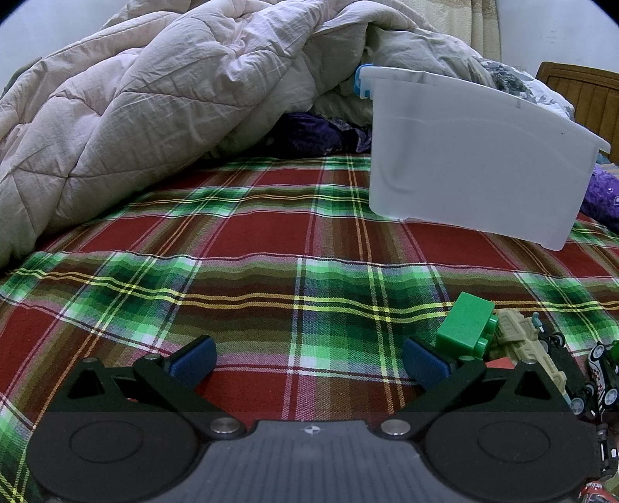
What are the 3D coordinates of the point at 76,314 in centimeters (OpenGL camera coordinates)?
(-16.4, -3.0, -15.2)

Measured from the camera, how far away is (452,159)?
214 millimetres

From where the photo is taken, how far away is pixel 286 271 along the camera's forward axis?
0.193 m

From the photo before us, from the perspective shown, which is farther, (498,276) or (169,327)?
(498,276)

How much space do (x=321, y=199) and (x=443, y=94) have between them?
0.167 m

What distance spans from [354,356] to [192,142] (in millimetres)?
359

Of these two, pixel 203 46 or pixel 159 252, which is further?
pixel 203 46

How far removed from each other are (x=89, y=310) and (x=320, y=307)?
6.31 inches

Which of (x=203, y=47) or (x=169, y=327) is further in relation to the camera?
(x=203, y=47)

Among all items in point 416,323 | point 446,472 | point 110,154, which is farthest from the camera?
point 110,154

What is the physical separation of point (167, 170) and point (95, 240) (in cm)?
16.3

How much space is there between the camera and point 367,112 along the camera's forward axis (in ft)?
1.546

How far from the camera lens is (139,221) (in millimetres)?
279

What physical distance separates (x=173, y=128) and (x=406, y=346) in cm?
36.4

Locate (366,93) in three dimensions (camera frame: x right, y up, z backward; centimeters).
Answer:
(5.1, 16.0, -21.7)

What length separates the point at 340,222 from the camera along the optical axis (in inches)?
9.97

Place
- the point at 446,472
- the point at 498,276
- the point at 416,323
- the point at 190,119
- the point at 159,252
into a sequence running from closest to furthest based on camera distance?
the point at 446,472
the point at 416,323
the point at 498,276
the point at 159,252
the point at 190,119

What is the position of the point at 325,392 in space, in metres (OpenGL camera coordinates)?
(0.007, -0.053, -0.120)

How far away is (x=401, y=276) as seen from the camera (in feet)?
0.614

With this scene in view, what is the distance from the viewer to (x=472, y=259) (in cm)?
20.5

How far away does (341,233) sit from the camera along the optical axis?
23.6 cm

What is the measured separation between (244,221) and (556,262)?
12.33 inches

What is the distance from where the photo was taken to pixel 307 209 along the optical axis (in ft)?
0.908
